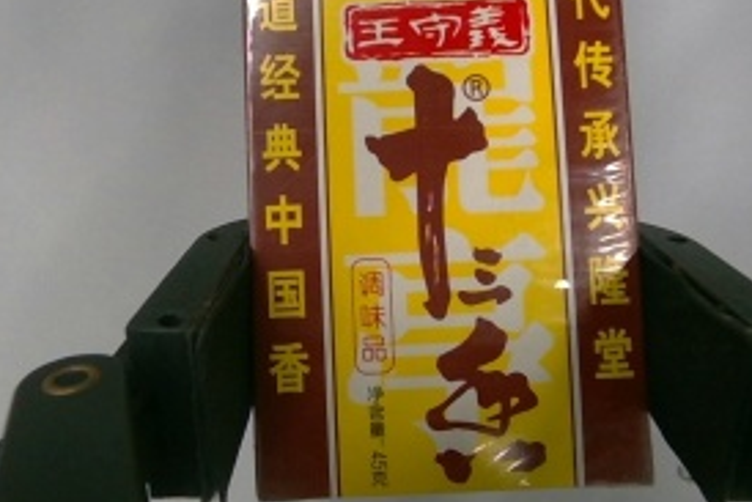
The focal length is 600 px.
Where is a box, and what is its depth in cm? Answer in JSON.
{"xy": [451, 379], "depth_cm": 7.9}
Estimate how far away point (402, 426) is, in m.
0.08
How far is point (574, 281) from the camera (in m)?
0.08
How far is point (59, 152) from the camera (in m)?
0.17
